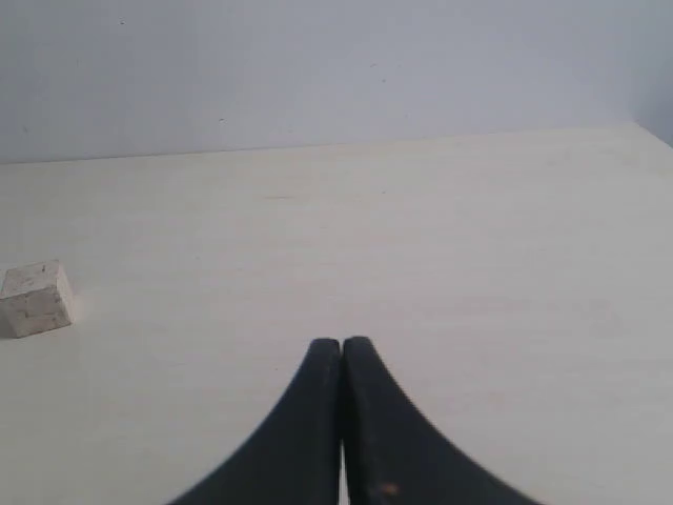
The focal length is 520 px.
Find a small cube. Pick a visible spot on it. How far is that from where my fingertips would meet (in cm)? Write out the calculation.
Where the fingertips would meet: at (341, 377), depth ≈ 12.0 cm
Small cube: at (36, 299), depth ≈ 38.8 cm
Forward = object depth − fingertip depth = 38.8 − 12.0 = 26.8 cm
Right of the fingertips ≈ -22.3 cm
Down from the fingertips ≈ 1.7 cm
Distance = √(forward² + right² + down²) = √(26.8² + (-22.3)² + 1.7²) = 34.9 cm
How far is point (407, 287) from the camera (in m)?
0.43
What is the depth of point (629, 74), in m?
0.66
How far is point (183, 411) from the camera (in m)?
0.33
